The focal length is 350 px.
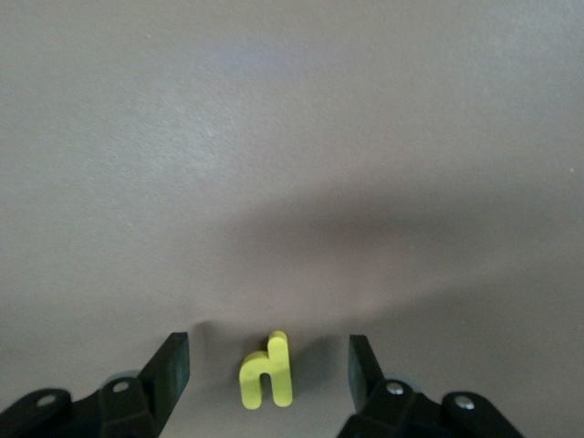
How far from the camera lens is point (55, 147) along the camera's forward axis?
6.25 inches

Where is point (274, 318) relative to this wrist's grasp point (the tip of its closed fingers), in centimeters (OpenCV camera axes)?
(0.1, -1.4, 0.1)

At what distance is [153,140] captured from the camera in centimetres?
15.8

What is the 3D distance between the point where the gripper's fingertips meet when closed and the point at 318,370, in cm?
2.5

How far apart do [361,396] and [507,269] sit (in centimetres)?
9.2

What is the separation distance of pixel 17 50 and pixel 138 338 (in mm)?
141

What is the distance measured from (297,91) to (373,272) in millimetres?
88

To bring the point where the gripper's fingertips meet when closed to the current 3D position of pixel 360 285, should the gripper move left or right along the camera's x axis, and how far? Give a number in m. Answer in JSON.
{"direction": "right", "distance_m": 0.041}

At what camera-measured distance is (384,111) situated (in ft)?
0.508

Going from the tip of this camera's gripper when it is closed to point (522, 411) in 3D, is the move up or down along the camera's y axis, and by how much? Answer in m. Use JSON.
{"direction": "down", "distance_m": 0.031}

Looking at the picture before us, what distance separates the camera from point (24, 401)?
10.2cm

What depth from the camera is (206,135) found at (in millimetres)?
157

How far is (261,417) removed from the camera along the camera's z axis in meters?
0.170

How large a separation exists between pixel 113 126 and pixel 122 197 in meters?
0.032

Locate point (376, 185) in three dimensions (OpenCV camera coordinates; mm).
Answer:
(37, -16, 158)

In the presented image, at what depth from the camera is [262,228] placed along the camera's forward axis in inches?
6.34

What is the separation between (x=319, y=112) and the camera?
0.510 feet

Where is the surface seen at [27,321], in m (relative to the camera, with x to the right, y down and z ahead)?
(-0.127, 0.048, 0.167)

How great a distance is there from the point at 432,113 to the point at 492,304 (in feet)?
0.301

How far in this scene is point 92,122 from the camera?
15.7 centimetres

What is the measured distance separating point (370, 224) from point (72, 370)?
6.24 inches

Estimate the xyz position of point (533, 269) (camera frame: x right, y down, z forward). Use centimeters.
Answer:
(11.0, 2.3, 16.0)
